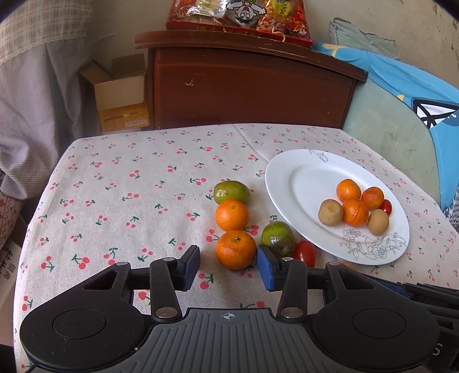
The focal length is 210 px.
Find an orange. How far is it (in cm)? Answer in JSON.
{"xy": [236, 248], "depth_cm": 15.4}
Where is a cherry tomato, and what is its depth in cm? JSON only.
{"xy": [303, 250], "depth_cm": 16.5}
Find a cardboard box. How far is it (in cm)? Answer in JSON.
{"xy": [120, 91], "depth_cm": 39.8}
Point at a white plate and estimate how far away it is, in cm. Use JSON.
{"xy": [301, 178], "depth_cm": 26.4}
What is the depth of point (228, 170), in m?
0.27
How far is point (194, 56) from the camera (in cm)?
29.8
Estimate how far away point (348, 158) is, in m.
0.35
